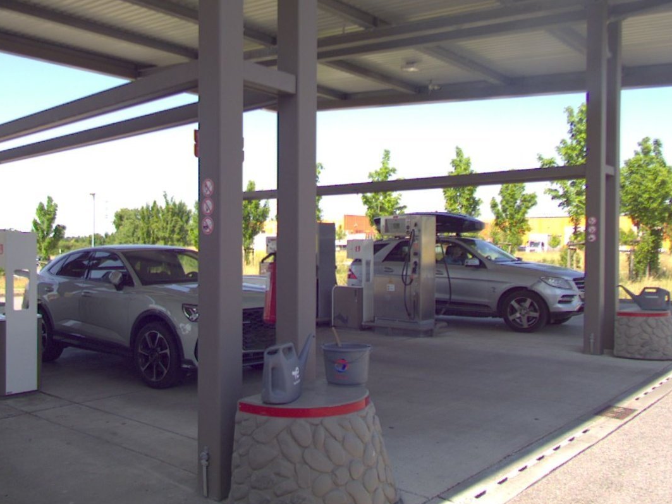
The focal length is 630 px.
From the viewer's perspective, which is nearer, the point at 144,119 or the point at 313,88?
the point at 313,88

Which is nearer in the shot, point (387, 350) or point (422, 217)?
point (387, 350)

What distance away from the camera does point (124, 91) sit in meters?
4.09

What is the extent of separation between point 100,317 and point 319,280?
3984 millimetres

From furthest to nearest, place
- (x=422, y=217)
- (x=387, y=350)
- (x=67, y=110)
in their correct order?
(x=422, y=217)
(x=387, y=350)
(x=67, y=110)

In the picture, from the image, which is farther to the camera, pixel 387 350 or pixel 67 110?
pixel 387 350

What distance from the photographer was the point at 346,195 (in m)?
12.7

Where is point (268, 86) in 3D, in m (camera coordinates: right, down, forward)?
(-0.44, -1.03, 4.02)

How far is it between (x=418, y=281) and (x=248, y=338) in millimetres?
5121

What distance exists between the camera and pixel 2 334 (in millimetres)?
5811

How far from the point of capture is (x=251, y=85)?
3820 millimetres

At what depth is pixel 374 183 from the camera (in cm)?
3286

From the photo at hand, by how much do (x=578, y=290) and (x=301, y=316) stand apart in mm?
8569

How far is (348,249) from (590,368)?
483 cm

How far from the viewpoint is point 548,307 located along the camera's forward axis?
11.5m

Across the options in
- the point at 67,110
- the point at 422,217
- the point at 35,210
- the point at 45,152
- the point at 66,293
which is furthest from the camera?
the point at 35,210

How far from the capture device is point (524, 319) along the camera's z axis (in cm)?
1175

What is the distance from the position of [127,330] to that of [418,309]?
18.1 ft

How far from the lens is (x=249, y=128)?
3.74 metres

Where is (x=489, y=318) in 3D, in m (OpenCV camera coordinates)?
(2.80, 1.20, 12.37)

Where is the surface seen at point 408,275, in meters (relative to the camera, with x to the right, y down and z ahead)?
(1.39, 0.44, 12.87)

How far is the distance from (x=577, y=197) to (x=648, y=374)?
660 inches

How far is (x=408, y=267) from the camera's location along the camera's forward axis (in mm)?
12950
